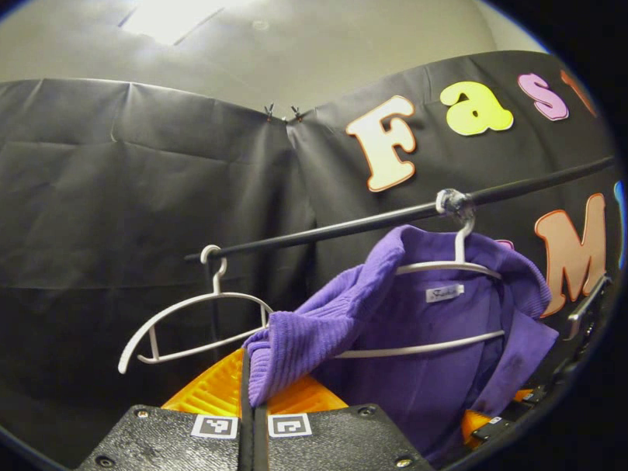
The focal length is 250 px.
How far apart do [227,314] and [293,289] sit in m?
0.26

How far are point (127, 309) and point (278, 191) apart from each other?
0.62 metres

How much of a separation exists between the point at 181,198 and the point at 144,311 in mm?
315

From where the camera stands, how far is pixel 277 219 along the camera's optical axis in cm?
78.1

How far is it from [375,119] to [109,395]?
1.16 metres

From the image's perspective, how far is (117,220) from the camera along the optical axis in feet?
1.25

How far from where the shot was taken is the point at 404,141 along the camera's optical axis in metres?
0.70

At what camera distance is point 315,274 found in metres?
0.85

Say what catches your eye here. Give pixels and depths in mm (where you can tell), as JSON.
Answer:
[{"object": "empty hanger", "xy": [192, 323]}, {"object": "garment", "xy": [425, 354]}, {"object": "white hanger", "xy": [459, 262]}, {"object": "dark rail", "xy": [363, 222], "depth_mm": 294}]

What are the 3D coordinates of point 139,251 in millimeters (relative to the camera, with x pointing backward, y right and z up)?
(-407, -346, -37)

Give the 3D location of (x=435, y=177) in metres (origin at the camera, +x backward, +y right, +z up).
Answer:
(-0.637, 0.359, 0.181)

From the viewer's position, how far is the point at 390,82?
2.442 feet

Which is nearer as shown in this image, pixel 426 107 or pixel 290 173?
pixel 426 107

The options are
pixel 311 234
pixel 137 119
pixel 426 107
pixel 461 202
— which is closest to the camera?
pixel 461 202

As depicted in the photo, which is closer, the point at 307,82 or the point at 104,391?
the point at 104,391

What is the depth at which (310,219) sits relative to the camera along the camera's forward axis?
88.4 cm

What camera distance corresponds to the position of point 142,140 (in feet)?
1.56

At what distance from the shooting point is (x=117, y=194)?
394 mm
